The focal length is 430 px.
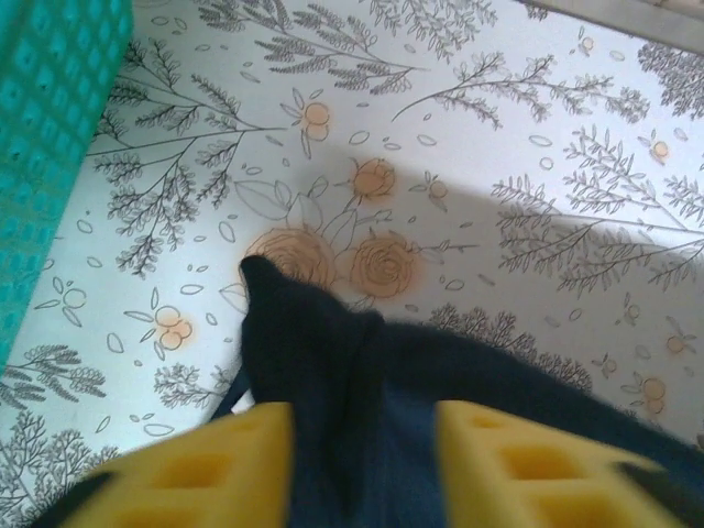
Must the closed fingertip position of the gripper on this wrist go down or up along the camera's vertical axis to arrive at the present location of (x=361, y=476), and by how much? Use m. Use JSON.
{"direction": "down", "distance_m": 0.052}

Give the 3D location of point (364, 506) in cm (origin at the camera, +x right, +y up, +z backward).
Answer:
(0.4, -9.9, -17.4)

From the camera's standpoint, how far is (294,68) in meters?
0.191

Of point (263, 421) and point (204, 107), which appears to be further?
point (204, 107)

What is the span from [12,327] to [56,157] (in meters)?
0.067

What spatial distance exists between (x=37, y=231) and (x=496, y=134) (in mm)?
194

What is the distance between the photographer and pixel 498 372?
0.187 m

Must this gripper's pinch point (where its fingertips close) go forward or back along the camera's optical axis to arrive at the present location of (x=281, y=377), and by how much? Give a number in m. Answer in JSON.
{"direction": "forward", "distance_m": 0.077}

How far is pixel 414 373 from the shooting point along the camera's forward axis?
0.181 meters

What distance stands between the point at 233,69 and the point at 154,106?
1.48 inches

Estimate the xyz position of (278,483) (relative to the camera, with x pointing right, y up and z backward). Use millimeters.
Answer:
(-15, -42, -82)

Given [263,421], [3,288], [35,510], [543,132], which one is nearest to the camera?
[263,421]

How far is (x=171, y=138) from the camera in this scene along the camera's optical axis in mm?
182

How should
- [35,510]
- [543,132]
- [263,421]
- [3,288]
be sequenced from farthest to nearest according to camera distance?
1. [543,132]
2. [35,510]
3. [3,288]
4. [263,421]

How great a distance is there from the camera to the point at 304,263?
185 millimetres

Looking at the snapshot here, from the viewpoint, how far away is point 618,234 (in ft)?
0.673

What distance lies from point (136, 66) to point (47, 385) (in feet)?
0.449

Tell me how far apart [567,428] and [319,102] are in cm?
18.2

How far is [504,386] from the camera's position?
18.6 cm

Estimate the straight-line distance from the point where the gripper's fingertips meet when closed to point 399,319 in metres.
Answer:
0.096

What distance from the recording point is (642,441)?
19.6 cm

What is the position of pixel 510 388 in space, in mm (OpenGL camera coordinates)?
(68, -54, -186)

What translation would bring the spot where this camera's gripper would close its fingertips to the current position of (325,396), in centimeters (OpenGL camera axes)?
(-1.4, -1.9, -7.8)

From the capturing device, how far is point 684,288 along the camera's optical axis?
207 millimetres

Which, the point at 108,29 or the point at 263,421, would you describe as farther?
the point at 108,29

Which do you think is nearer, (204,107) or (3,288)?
(3,288)

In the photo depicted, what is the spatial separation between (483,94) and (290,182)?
0.101 m
